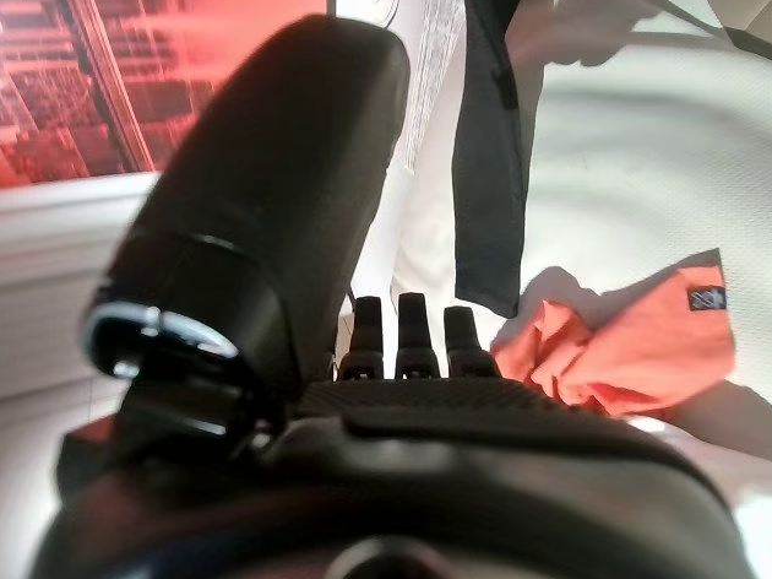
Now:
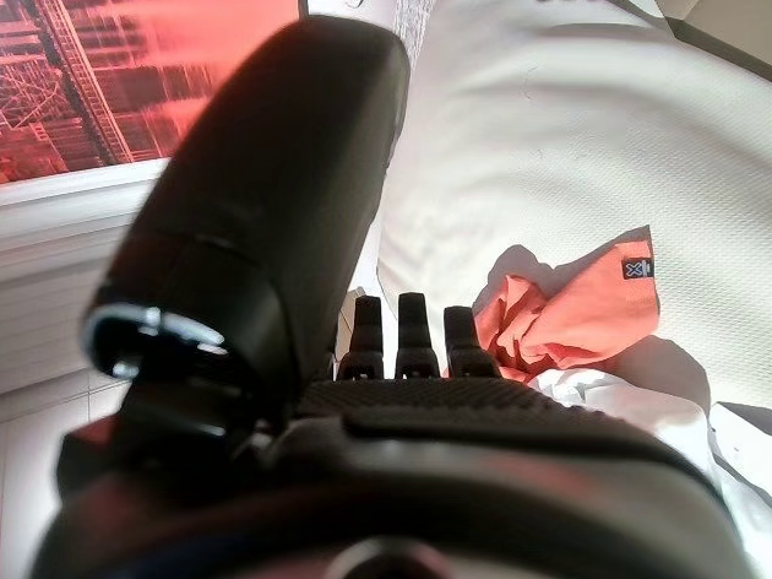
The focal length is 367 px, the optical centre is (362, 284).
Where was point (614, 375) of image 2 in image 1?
[676, 427]
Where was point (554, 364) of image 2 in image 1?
[601, 409]
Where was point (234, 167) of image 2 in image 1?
on the gripper
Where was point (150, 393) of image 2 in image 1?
on the gripper
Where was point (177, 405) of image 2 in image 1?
on the gripper
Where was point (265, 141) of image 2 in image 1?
on the gripper
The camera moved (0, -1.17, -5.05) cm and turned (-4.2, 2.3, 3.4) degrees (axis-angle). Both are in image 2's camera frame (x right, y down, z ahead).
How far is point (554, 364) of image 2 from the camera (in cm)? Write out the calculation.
Match in image 1: (601, 409)
Lens distortion: small
Without the rotation = (601, 409) rotated by (4.2, -2.3, -3.4) degrees = (582, 364)
Parallax in x = 582 − 554 = 28 px
Pixels from centre = 582 − 362 = 220 px
Depth = (focal length × move right − pixels from centre × move ahead) / parallax = (367 × 0 − 220 × (-5.05)) / 28 = (0 − (-1111)) / 28 = 1111 / 28 = 39.7 cm
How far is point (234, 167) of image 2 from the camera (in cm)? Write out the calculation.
Match in image 1: it moves with the camera, so can't triangulate
Estimated depth ≈ 5.1 cm
